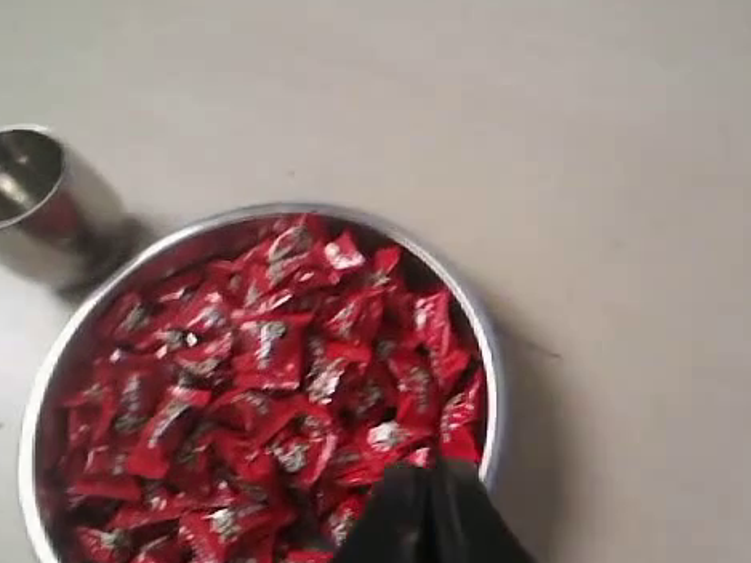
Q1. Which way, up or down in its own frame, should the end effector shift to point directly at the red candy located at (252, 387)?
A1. To aim directly at the red candy located at (252, 387), the end effector must shift, in its own frame, down.

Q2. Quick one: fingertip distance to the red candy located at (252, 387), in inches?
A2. About 11.2 inches from the red candy located at (252, 387).

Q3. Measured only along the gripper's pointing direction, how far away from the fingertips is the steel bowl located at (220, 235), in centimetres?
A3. Roughly 31.4 centimetres ahead of the tips.

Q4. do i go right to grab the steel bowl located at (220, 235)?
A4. nope

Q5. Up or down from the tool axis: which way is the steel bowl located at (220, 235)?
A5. For pointing at the steel bowl located at (220, 235), the required vertical shift in the gripper frame is down.

